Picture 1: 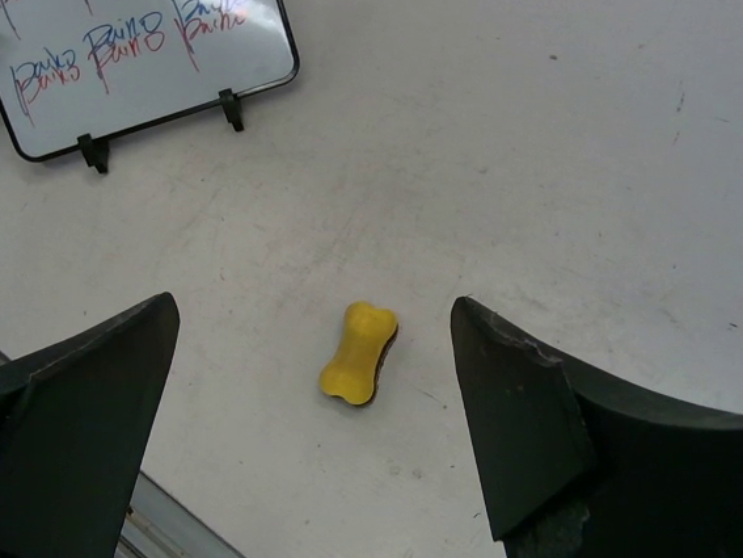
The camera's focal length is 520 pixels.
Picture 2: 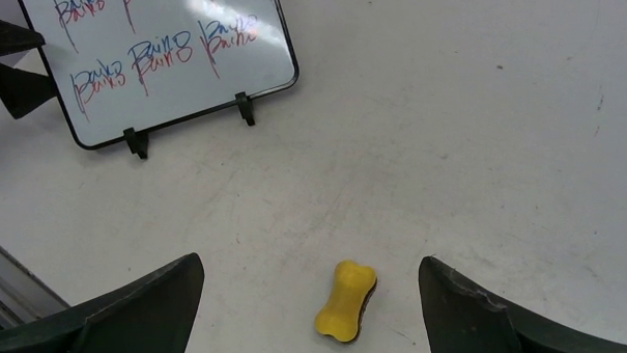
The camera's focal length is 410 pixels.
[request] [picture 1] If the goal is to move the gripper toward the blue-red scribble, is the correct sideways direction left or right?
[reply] left
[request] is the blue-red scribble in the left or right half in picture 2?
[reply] left
